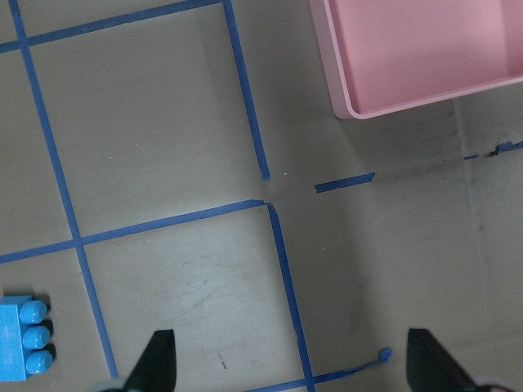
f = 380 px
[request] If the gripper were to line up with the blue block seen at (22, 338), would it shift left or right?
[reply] Left.
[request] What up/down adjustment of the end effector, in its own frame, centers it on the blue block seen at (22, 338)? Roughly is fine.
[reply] Down: 14 cm.
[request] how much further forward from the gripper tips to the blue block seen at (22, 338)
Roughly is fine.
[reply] About 28 cm.
